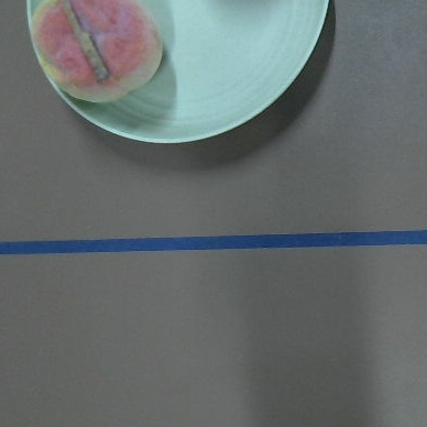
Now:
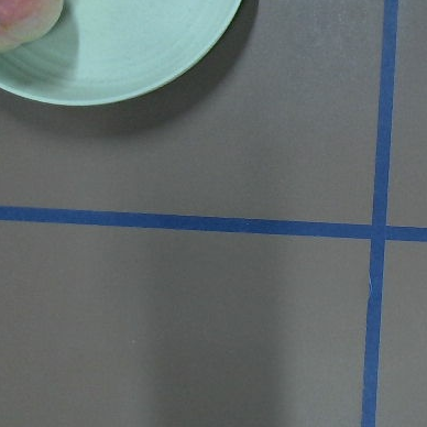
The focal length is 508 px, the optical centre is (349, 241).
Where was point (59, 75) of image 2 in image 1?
[162, 116]
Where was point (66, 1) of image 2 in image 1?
[164, 49]
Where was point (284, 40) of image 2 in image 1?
[361, 60]
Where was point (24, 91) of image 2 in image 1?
[134, 134]
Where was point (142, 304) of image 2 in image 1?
[248, 319]
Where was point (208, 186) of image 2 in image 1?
[300, 205]
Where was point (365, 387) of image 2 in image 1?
out of view
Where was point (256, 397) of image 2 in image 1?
[360, 402]
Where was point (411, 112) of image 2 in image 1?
out of view
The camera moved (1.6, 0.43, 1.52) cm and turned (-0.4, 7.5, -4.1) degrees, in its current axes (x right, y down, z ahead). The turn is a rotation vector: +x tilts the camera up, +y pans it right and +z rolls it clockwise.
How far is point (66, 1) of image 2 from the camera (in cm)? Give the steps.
Match in image 1: (164, 49)
Lens distortion: small
Without the rotation = (164, 49) rotated by (0.4, -7.5, 4.1) degrees = (99, 18)
Disparity in x = 99 − 66 = 33 px
Pixels from centre = 99 − 349 = -250 px
Depth = (focal length × move right − pixels from centre × move ahead) ÷ disparity = (508 × 1.6 − (-250) × 1.52) ÷ 33 = (812.8 − (-380)) ÷ 33 = 1192.8 ÷ 33 = 36.1 cm
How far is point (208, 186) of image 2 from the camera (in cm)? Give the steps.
Match in image 1: (300, 205)
Lens distortion: small
Without the rotation = (300, 205) rotated by (0.4, -7.5, 4.1) degrees = (235, 195)
Disparity in x = 235 − 208 = 27 px
Pixels from centre = 235 − 349 = -114 px
Depth = (focal length × move right − pixels from centre × move ahead) ÷ disparity = (508 × 1.6 − (-114) × 1.52) ÷ 27 = (812.8 − (-173.28)) ÷ 27 = 986.08 ÷ 27 = 36.5 cm
